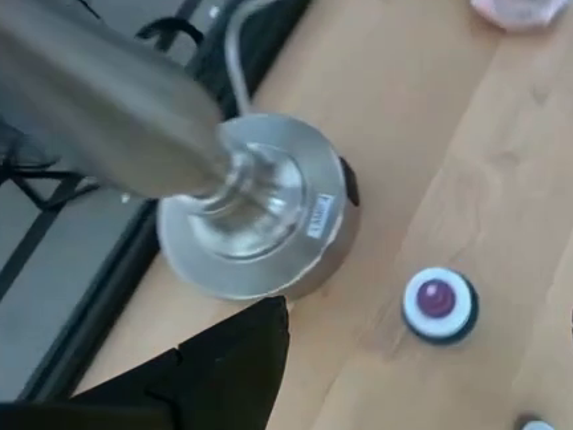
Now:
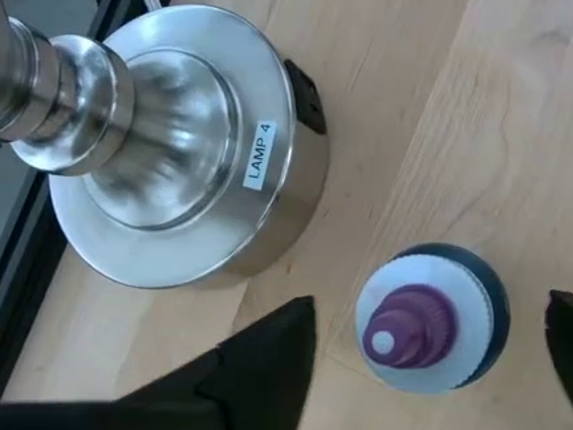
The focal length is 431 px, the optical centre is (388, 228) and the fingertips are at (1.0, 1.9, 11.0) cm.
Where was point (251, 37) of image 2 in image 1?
[321, 142]
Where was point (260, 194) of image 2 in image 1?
[316, 241]
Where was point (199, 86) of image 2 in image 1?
[284, 170]
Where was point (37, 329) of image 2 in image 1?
[122, 324]
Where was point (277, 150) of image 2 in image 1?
[332, 214]
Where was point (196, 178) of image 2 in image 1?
[274, 227]
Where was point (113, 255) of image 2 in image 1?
[205, 274]
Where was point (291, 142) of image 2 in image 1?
[341, 210]
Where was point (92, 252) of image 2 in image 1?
[189, 271]
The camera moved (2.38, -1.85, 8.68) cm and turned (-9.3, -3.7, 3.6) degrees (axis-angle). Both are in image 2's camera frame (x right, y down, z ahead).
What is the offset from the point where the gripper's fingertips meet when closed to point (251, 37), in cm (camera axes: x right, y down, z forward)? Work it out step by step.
Match in image 1: (321, 142)
Lens distortion: small
Corrected for the turn = (321, 142) rotated by (9.3, 3.7, -3.6) degrees = (339, 71)
Shift in x = 339 − 251 = 88 px
Pixels from centre = 339 − 388 = -49 px
Depth = (focal length × move right − pixels from centre × move ahead) / shift = (431 × 2.38 − (-49) × 8.68) / 88 = (1025.78 − (-425.32)) / 88 = 1451.1 / 88 = 16.5 cm
Right of the camera = (x − centre x) × depth / focal length = (251 − 388) × 16.5 / 431 = -5.2 cm
Down from the camera = (y − centre y) × depth / focal length = (37 − 228) × 16.5 / 431 = -7.3 cm
Offset = (right, down, depth) − fingertips = (-5.2, -7.3, 16.5) − (1.0, 1.9, 11.0) = (-6.2, -9.2, 5.5) cm
Would the fingertips close on that exact spot? no
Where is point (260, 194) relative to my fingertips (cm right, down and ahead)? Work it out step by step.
Match in image 1: (316, 241)
Lens distortion: small
Corrected for the turn = (316, 241) rotated by (9.3, 3.7, -3.6) degrees = (343, 175)
Shift in x = 343 − 260 = 83 px
Pixels from centre = 343 − 388 = -45 px
Depth = (focal length × move right − pixels from centre × move ahead) / shift = (431 × 2.38 − (-45) × 8.68) / 83 = (1025.78 − (-390.6)) / 83 = 1416.38 / 83 = 17.1 cm
Right of the camera = (x − centre x) × depth / focal length = (260 − 388) × 17.1 / 431 = -5.1 cm
Down from the camera = (y − centre y) × depth / focal length = (194 − 228) × 17.1 / 431 = -1.3 cm
Offset = (right, down, depth) − fingertips = (-5.1, -1.3, 17.1) − (1.0, 1.9, 11.0) = (-6.1, -3.2, 6.1) cm
Would the fingertips close on that exact spot? no
